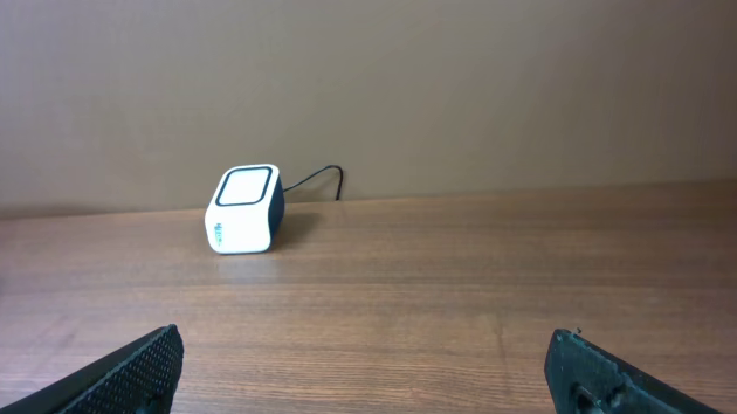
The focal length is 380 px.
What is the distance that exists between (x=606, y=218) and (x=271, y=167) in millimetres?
463

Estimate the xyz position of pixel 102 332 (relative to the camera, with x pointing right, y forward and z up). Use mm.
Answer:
(-283, 396, -134)

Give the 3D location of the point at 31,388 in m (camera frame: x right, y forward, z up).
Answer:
(-0.305, 0.337, -0.164)

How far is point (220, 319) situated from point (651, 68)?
0.63 m

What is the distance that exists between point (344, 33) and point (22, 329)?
530 millimetres

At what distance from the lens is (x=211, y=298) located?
0.43 metres

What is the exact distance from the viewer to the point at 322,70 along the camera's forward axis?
0.56 metres

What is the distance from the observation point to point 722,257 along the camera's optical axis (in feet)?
1.31

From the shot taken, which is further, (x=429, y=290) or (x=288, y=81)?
(x=288, y=81)

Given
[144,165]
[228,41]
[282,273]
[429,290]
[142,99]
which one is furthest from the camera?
[144,165]

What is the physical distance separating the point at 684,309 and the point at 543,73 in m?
0.34

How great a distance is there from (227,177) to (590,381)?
1.791 feet

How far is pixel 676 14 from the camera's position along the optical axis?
48.0 cm

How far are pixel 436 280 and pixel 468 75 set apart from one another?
0.982ft

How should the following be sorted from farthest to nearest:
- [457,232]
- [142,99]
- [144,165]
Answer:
[144,165] → [142,99] → [457,232]

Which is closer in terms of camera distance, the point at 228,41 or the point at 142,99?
the point at 228,41

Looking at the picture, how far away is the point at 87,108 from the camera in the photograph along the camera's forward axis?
623 millimetres

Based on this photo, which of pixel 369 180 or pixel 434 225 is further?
pixel 369 180

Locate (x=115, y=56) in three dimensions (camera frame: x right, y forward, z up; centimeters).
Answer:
(-39.3, 57.9, 23.3)

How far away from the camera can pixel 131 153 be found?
0.65m

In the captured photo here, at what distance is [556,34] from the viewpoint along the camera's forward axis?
50.3 centimetres

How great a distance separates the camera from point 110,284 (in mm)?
480

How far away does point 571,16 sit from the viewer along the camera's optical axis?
1.614 feet
